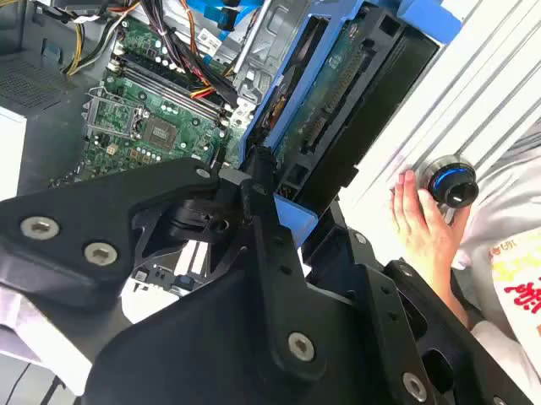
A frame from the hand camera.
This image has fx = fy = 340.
depth to point x=368, y=64: 0.100 m
depth to point x=232, y=139: 0.465 m
depth to point x=459, y=291: 0.667 m
depth to point x=429, y=392: 0.067 m
depth to point x=355, y=336: 0.079 m
